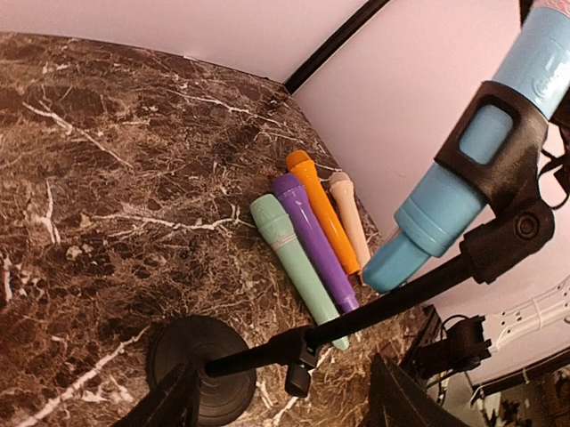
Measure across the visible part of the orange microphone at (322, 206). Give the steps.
Physical size ≈ 23.2 cm
Endpoints: (293, 152), (358, 270)
Apparent size = √((358 - 293)² + (270 - 152)²) = 135 px
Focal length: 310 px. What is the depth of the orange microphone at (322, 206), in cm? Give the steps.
Distance from the camera = focal length · physical size / apparent size = 310 · 23.2 / 135 = 53.3 cm
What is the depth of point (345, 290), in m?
0.431
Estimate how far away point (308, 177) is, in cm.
51.8
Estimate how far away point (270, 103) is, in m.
0.667
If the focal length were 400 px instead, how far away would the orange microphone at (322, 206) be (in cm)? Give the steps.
Distance from the camera = focal length · physical size / apparent size = 400 · 23.2 / 135 = 68.7 cm
